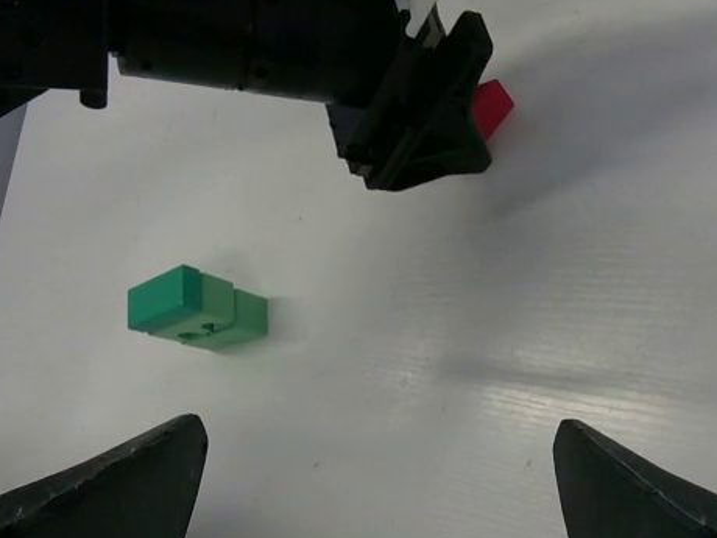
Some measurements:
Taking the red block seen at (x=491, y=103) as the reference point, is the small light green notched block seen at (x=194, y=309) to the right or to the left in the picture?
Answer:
Left
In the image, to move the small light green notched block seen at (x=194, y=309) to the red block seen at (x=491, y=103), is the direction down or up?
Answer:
Up
